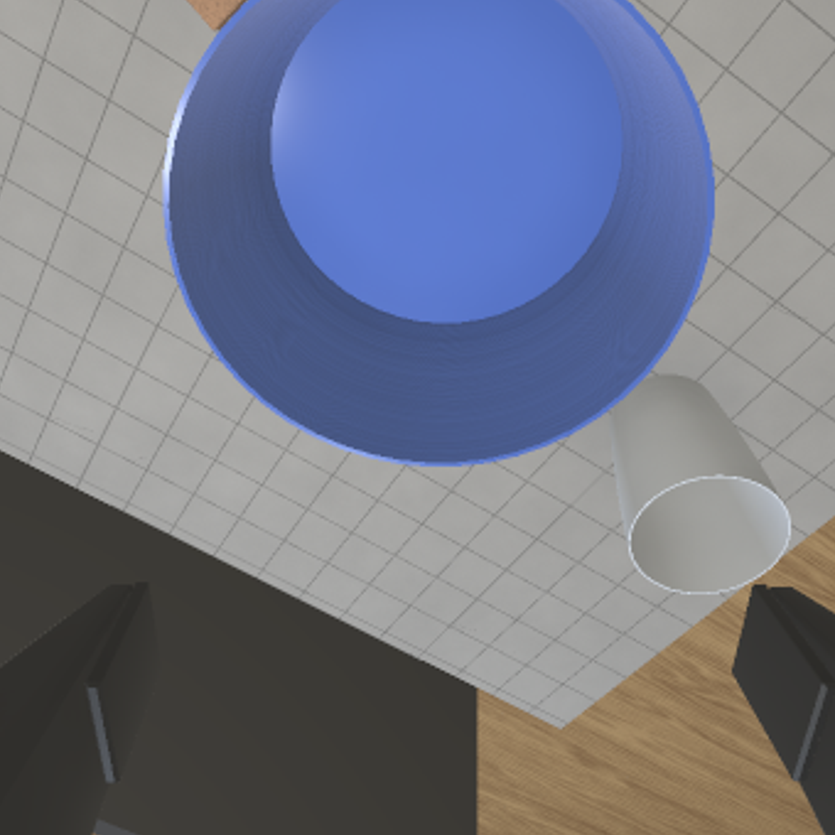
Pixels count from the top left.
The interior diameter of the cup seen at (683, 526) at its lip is 75 mm.
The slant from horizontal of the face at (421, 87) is 0°.
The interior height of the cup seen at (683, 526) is 105 mm.
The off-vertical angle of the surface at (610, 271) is 7°.
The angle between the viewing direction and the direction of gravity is 33°.
